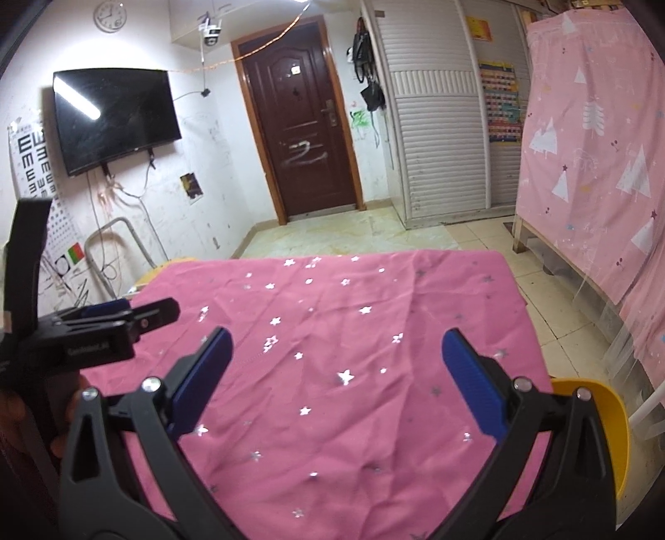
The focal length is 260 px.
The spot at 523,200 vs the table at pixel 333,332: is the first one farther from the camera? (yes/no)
yes

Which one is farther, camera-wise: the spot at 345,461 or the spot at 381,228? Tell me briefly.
The more distant is the spot at 381,228.

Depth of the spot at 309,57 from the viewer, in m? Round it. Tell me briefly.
It's about 1.8 m away.

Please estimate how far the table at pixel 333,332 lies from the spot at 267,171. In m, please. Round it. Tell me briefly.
Somewhere around 2.4 m.

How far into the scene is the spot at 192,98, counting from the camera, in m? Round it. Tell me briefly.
Roughly 1.5 m from the viewpoint.

